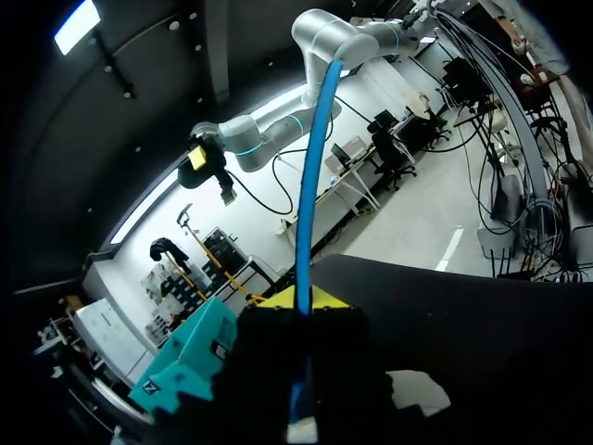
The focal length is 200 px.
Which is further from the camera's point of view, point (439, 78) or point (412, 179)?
point (439, 78)

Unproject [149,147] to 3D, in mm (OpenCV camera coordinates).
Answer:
(-2554, -1185, 2400)

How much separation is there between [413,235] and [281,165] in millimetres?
2355

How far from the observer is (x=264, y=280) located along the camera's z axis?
10.030 ft

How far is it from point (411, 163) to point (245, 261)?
3268 mm

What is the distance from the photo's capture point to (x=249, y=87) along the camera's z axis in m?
2.907

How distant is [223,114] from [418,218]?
3.253 metres

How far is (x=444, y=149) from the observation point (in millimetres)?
2490

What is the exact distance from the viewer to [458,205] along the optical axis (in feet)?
4.457

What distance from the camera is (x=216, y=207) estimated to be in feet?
9.618

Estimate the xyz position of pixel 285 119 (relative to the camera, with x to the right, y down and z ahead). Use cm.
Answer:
(-5.3, -34.6, 62.1)

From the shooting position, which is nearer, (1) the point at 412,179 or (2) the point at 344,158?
(1) the point at 412,179

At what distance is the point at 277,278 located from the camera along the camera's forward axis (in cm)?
309.5

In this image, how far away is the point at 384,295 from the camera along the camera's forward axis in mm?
298

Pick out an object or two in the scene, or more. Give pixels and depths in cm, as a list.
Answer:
- insole (309, 184): 8.8 cm

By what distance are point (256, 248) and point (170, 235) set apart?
4.976 ft

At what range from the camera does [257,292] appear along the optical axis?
3013mm

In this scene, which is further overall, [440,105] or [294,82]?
[440,105]
